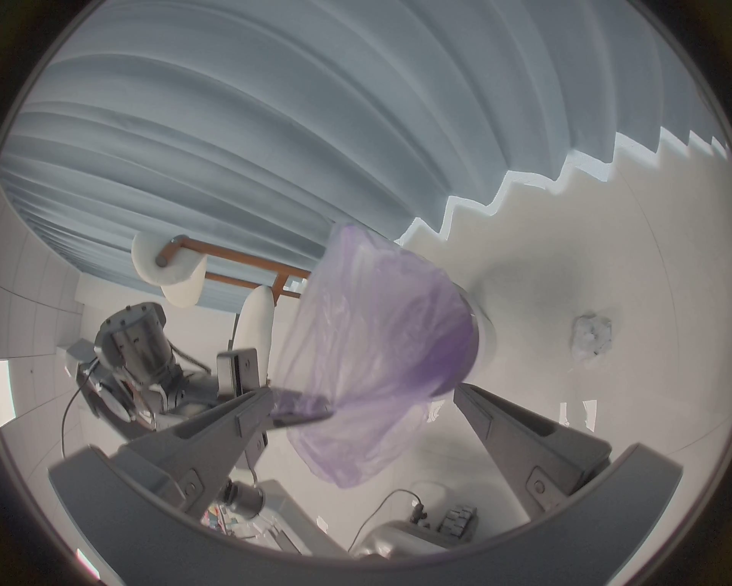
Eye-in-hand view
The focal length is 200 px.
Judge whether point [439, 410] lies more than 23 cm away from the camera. yes
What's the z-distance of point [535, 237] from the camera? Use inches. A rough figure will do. approx. 16 in
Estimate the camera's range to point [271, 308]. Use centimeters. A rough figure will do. approx. 51 cm
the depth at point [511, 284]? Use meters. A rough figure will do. approx. 0.45 m
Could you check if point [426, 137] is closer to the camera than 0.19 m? no
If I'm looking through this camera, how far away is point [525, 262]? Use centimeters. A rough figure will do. approx. 43 cm
